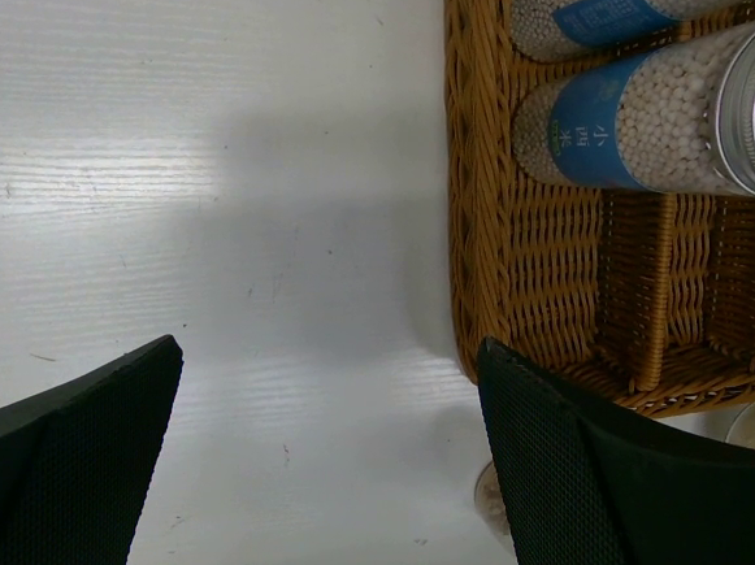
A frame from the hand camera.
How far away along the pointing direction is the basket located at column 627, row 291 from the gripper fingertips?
~0.109 m

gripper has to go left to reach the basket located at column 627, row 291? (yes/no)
no

